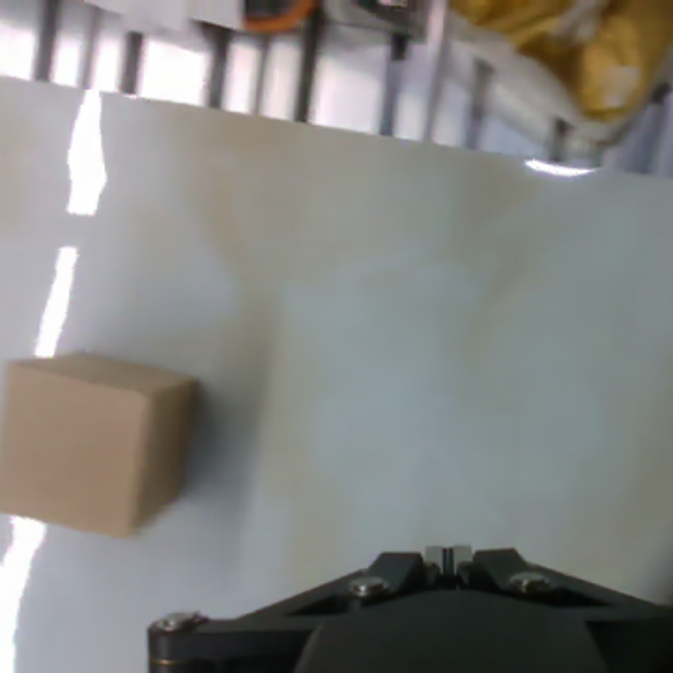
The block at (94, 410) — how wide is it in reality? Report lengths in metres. about 0.075 metres
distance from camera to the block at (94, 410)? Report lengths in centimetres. about 33.4 centimetres
